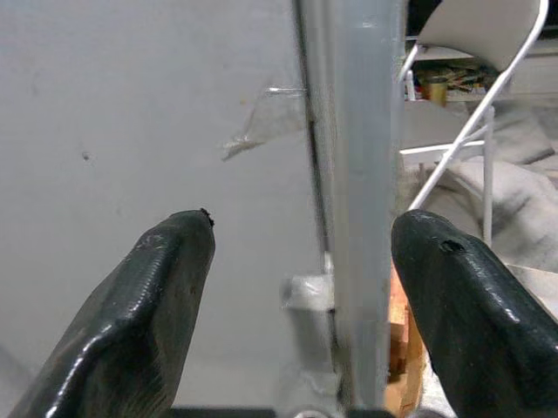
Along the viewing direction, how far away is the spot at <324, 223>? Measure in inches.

Close to 7.8 inches.

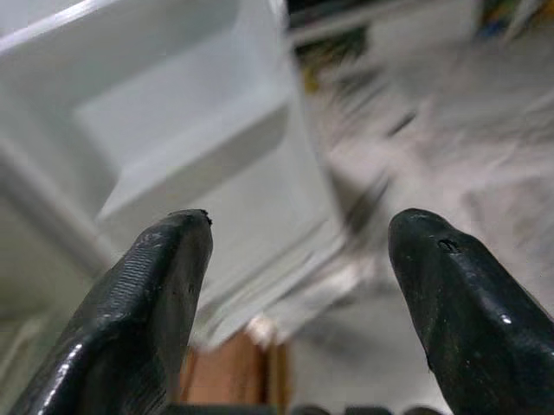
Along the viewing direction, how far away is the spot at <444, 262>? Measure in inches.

Close to 2.8 inches.

